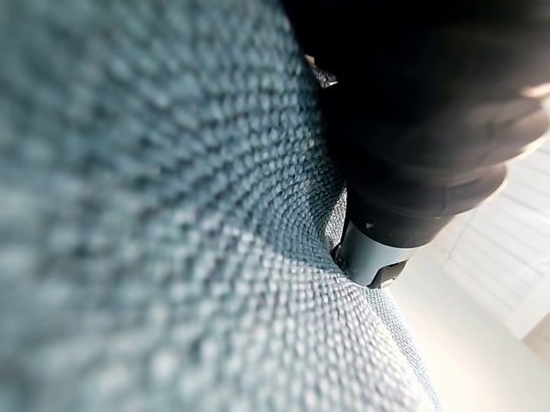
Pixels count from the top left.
how much farther is the point at (272, 132) compared to the point at (53, 137)
Report lengths in cm.
Answer: 2.2 cm
Please verify whether the lens is less than 10 cm from the point at (252, 289). Write 1 for yes and 0 for no.
Answer: 1
Which one's further back, the point at (315, 161) or the point at (108, 157)?
Answer: the point at (315, 161)
What is the distance between the point at (53, 137) and the point at (294, 249), measured point to point? Report lengths in cm.
Answer: 4.6 cm
So how far is the point at (395, 178) from the point at (272, 132)? Report lengths in cm.
Answer: 3.4 cm
What's the depth of the point at (395, 178) in this frame? Report lengths in cm.
Answer: 6.7 cm
What distance is the point at (294, 249) from the camera at? Report lengths in cm.
Answer: 6.2 cm
